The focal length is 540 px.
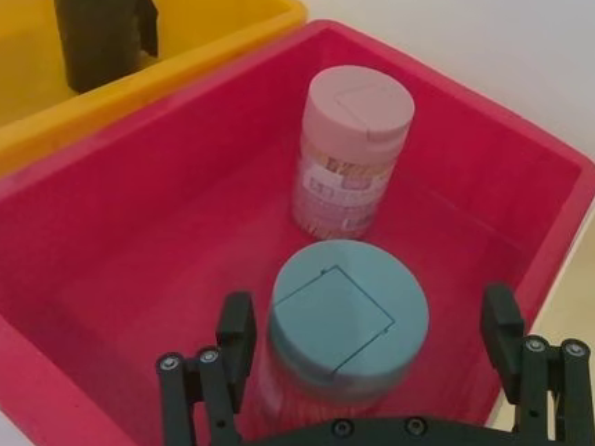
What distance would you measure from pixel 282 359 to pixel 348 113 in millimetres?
115

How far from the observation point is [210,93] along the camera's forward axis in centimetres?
25.4

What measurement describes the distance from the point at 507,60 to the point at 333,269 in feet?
0.85

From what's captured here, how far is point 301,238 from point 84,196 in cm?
10.9

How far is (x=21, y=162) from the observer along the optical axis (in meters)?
0.22

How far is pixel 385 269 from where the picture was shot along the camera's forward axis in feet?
0.58

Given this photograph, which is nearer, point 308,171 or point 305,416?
point 305,416

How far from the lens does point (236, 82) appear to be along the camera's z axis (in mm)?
265

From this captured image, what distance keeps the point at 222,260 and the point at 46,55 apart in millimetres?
198

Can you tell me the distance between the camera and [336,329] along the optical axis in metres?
0.16

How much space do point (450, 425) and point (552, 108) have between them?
30.8 centimetres

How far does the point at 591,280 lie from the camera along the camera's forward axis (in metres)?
0.29

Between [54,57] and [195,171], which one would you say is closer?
[195,171]

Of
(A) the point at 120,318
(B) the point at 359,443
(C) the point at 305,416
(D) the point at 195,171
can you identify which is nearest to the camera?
(B) the point at 359,443

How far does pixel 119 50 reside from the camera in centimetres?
32.0

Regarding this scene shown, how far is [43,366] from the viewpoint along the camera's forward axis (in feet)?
0.53

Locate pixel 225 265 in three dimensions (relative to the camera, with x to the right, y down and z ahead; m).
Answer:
(-0.035, 0.021, 0.272)

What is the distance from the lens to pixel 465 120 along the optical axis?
0.929ft

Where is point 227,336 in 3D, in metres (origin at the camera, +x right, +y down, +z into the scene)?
(-0.020, 0.033, 0.163)

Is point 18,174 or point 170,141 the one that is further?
point 170,141

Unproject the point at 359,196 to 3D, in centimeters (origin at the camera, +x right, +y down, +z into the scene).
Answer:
(3.0, -1.3, 25.9)

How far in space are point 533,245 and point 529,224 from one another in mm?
13

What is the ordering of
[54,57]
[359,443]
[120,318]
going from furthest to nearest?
[54,57] → [120,318] → [359,443]
